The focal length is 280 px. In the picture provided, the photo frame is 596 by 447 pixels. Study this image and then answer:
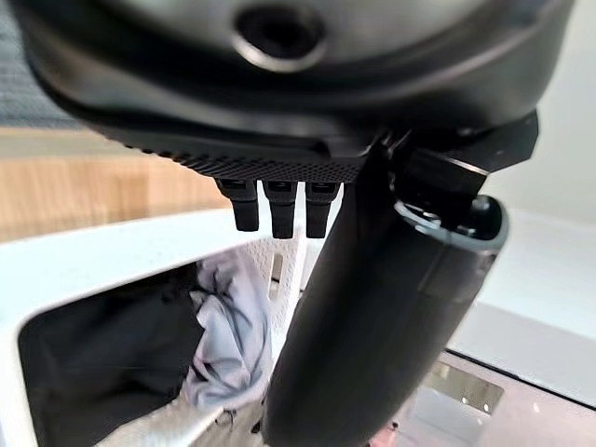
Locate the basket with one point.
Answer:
(84, 256)

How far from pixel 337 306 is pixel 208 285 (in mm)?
334

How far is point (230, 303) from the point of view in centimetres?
36.7

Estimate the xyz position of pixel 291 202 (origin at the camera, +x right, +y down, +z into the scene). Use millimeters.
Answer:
(-11, -17, 153)

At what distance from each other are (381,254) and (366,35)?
3.8 cm

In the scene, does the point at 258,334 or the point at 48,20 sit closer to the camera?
the point at 48,20

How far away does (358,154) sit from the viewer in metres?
0.067

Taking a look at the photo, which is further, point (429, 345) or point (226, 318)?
point (226, 318)

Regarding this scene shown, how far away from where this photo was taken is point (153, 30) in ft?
0.129

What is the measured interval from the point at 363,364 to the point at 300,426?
32 mm

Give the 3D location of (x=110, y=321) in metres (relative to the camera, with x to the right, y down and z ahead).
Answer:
(-0.162, 0.071, 0.226)

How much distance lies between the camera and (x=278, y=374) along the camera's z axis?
0.087 m

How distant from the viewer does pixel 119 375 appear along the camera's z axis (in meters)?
0.236

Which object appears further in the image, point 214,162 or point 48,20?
point 214,162

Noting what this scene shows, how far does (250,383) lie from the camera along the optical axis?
370 millimetres

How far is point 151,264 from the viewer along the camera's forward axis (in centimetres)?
22.5

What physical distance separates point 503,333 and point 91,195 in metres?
0.546

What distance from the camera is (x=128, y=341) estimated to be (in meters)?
0.235
